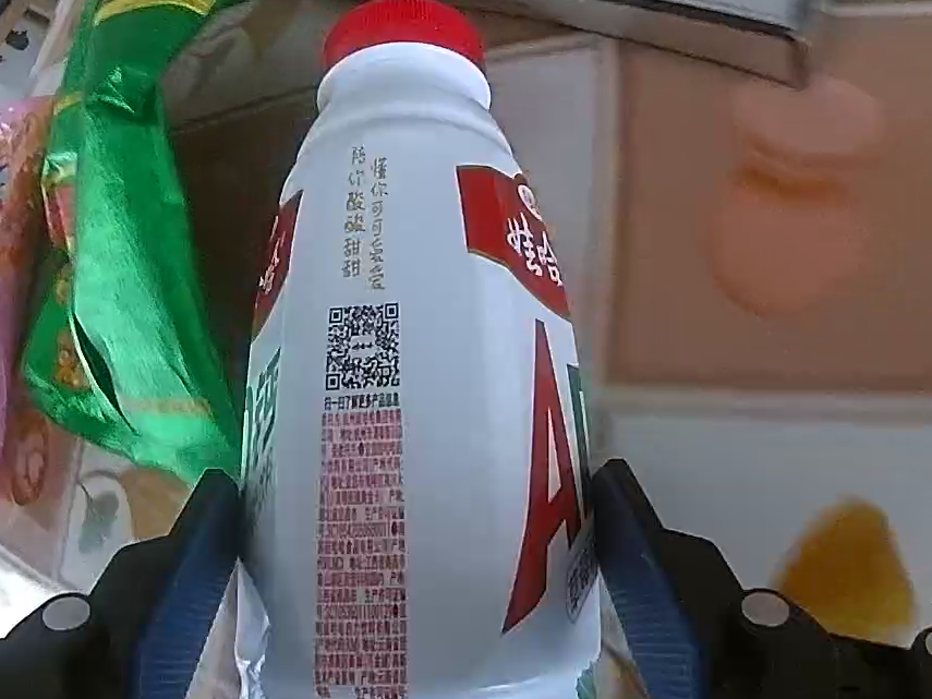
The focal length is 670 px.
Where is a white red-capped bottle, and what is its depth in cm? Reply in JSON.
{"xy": [420, 591], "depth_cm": 8.7}
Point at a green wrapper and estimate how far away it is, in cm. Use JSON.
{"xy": [123, 364], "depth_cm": 18.2}
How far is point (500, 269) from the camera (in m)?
0.107
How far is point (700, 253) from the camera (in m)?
0.139
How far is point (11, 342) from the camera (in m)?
0.266
